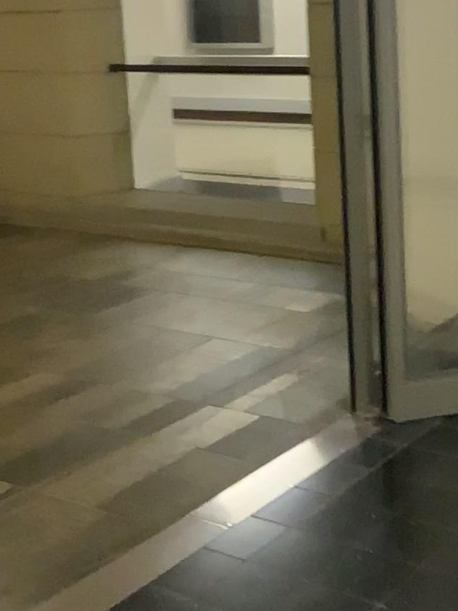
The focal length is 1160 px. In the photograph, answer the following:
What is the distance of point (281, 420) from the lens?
393 cm

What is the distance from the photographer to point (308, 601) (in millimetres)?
2854

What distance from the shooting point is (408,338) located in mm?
4287

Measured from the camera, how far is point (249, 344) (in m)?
4.70

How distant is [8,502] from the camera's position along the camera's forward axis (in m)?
3.46

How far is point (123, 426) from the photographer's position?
13.0 feet

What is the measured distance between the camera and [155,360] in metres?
4.58
